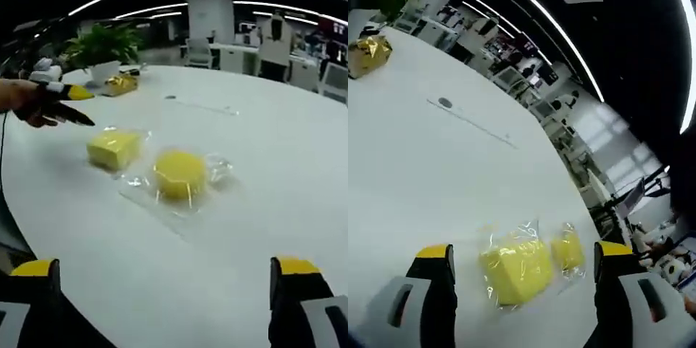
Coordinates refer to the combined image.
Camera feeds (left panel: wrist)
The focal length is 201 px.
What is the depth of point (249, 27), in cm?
427.5
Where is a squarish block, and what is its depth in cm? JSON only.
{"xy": [113, 149], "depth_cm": 36.3}
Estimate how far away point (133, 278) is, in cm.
21.4
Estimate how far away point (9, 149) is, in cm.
53.1
